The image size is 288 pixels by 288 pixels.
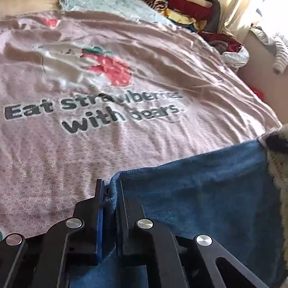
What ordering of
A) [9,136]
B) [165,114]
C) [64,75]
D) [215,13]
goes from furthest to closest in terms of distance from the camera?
[215,13]
[165,114]
[64,75]
[9,136]

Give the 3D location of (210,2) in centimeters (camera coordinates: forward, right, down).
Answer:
(139.6, 70.6, -131.1)

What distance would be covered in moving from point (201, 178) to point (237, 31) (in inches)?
73.03

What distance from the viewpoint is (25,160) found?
0.143 metres

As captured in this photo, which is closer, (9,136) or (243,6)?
(9,136)

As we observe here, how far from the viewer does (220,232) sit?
15.5 cm

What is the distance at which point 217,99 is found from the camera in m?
0.342

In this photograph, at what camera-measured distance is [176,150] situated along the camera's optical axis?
0.226m

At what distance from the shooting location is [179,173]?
0.545 feet

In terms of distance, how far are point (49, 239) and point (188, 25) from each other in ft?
6.121

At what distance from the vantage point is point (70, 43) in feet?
0.917

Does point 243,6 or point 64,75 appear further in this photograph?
point 243,6

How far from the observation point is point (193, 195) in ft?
0.528

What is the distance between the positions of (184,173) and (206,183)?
0.086ft

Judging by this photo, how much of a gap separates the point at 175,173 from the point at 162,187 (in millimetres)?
21

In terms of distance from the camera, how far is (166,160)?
209 mm

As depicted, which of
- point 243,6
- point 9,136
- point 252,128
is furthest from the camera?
point 243,6

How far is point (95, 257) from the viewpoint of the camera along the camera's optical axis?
0.212 feet

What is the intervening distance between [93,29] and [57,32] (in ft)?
0.464

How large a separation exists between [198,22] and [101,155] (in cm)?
186.6

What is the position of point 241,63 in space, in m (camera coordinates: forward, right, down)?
(1.305, 0.809, -0.622)

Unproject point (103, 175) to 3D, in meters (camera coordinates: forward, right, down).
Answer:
(0.166, -0.035, 0.028)
